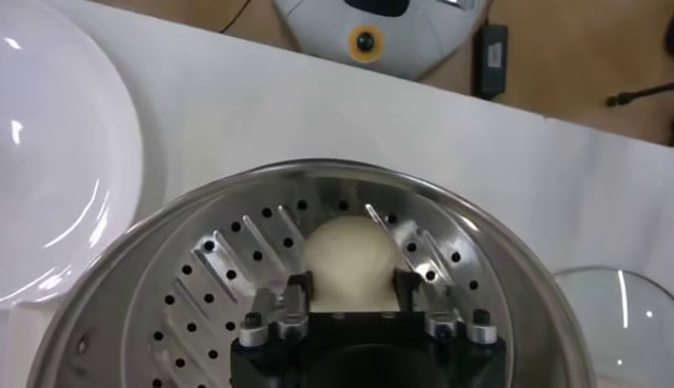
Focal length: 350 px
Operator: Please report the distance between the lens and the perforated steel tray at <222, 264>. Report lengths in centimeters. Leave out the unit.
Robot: 24.1
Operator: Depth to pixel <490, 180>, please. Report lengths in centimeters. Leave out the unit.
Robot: 39.1
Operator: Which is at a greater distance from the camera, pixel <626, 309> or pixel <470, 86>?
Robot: pixel <470, 86>
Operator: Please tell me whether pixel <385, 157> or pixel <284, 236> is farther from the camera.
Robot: pixel <385, 157>
